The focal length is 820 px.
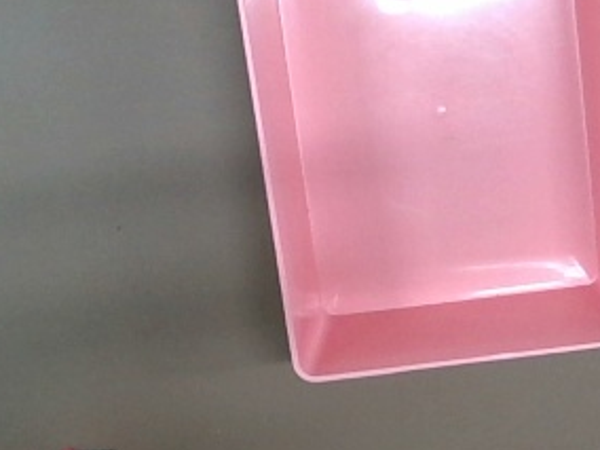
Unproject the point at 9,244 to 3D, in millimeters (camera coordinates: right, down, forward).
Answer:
(-223, 13, 677)

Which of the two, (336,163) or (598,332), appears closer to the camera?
(598,332)

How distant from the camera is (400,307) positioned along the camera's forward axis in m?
0.647

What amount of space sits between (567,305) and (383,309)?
14.3 centimetres

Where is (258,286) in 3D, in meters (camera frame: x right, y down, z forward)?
(-0.030, 0.047, 0.660)

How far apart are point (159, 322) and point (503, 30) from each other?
35.2 centimetres

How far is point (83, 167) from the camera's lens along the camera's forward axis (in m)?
0.654

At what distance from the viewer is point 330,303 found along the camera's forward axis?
2.147ft

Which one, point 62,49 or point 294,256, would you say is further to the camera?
point 62,49

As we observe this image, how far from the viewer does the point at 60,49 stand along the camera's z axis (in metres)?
0.634

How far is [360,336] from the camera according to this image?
611 mm

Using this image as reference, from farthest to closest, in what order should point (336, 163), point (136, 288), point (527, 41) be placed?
point (136, 288), point (336, 163), point (527, 41)

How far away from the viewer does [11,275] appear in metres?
0.683

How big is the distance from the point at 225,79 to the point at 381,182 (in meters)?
0.141

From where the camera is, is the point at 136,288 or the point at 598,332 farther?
the point at 136,288

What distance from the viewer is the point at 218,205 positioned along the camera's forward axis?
64.8 cm

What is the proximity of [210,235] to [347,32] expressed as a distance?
0.623 ft

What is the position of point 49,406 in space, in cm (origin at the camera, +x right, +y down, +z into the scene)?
(-19.9, 14.5, 70.7)

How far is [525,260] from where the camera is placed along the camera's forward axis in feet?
2.053

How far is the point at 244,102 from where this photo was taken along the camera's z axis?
2.052 ft

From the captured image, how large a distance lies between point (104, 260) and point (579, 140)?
38.1 centimetres

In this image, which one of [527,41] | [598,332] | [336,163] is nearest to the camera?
[598,332]

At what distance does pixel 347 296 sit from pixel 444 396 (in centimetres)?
11.4
